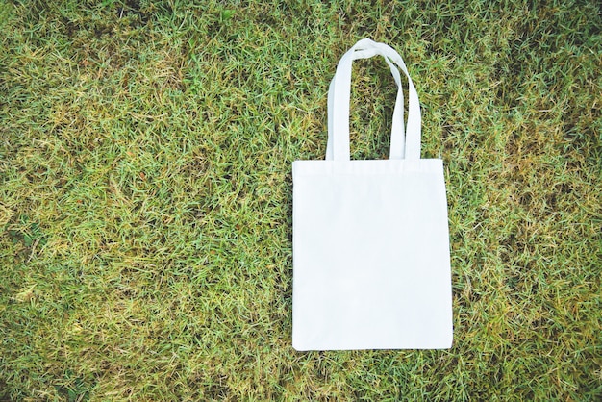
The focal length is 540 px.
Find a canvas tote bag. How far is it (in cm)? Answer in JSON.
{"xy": [370, 235], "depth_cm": 108.5}
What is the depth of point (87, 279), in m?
1.144
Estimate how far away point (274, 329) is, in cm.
113.1
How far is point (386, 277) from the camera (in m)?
1.082
